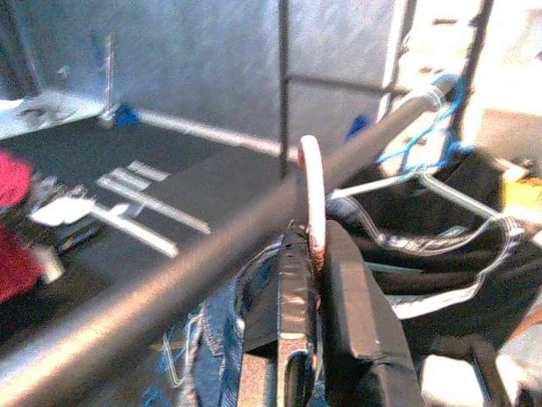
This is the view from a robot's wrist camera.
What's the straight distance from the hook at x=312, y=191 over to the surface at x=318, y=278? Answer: approx 2.3 cm
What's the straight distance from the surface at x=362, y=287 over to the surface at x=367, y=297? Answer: approx 0.2 cm
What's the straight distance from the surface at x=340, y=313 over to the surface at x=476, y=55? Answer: approx 64.3 cm
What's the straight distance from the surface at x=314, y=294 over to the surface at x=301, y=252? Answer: approx 1.3 cm
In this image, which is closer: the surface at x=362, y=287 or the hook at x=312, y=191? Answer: That would be the surface at x=362, y=287.
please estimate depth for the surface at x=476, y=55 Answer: Roughly 55.9 cm.
